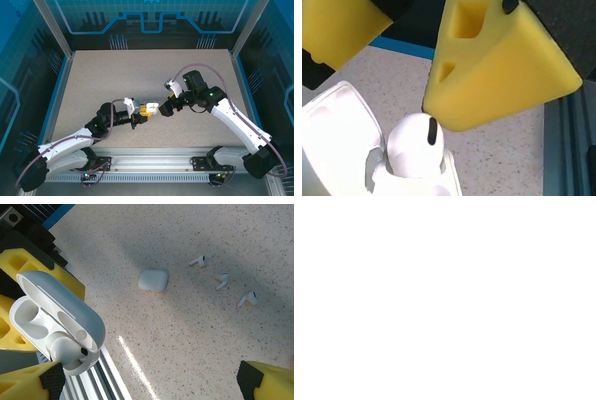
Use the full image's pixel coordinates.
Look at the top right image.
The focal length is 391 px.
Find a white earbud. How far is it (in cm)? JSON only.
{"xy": [414, 146], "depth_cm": 9.5}
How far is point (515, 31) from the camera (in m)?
0.088
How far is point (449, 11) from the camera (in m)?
0.104
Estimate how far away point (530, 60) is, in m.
0.095
